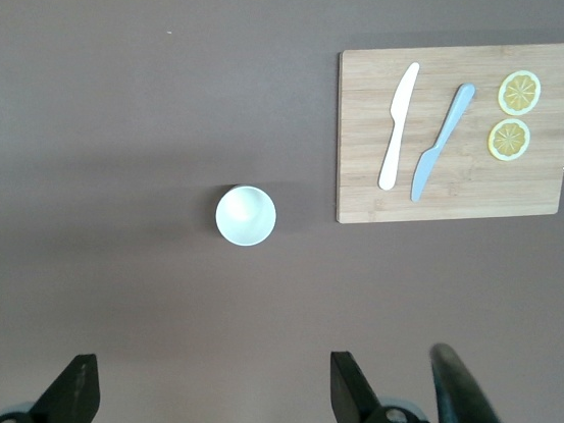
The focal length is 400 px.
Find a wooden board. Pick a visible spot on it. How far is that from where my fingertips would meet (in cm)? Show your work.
Where the fingertips would meet: pixel (213, 358), depth: about 16.4 cm
Wooden board: pixel (472, 184), depth: about 57.1 cm
Ahead = object depth - fingertip depth = 57.1 - 16.4 = 40.7 cm
Right of the fingertips: about 35.0 cm
Down from the fingertips: about -10.3 cm
Distance = sqrt(ahead^2 + right^2 + down^2) = sqrt(40.7^2 + 35.0^2 + (-10.3)^2) = 54.7 cm
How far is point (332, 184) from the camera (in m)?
0.577
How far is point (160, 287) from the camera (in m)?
0.603
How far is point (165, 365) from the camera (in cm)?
63.3
